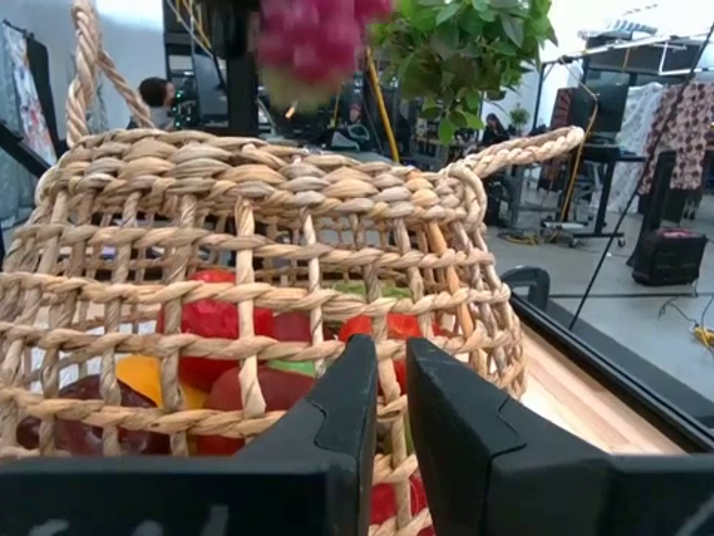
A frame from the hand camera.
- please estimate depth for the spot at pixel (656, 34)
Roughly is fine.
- 480 cm
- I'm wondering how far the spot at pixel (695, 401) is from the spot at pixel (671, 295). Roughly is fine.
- 168 cm
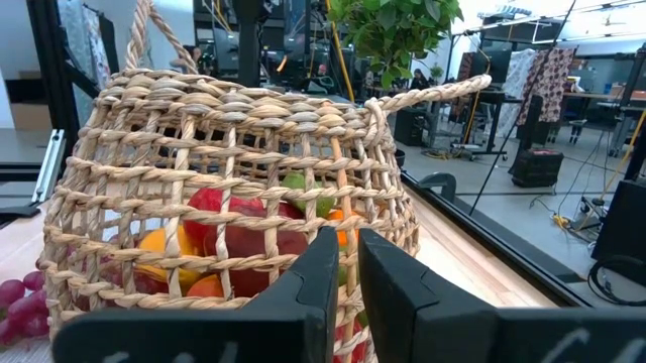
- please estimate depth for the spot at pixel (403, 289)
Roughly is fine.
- 7 cm
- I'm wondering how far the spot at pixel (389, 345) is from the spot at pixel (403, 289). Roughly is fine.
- 2 cm
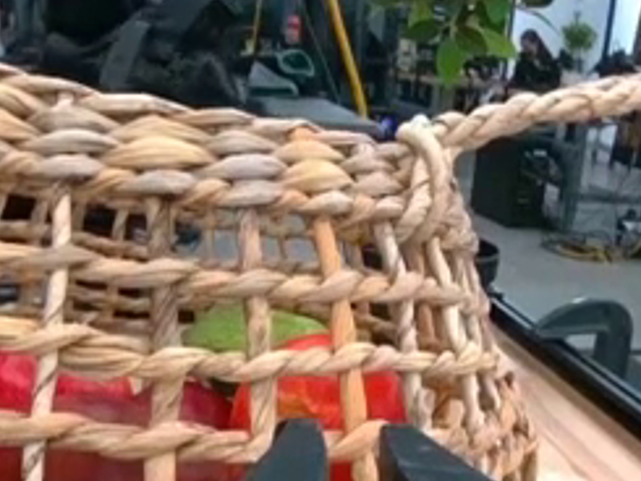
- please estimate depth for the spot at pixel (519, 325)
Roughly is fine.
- 74 cm
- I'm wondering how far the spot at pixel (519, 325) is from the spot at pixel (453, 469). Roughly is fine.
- 68 cm
